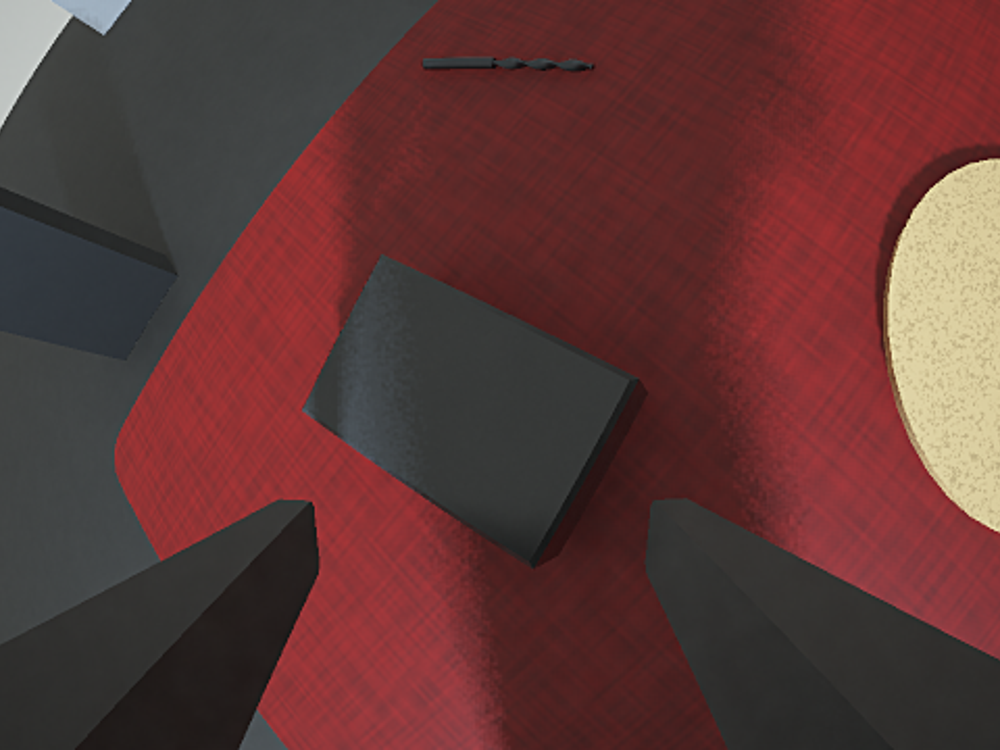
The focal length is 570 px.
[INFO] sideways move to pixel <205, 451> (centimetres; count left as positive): +9
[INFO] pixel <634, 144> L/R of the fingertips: right
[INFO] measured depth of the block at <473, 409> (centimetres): 11
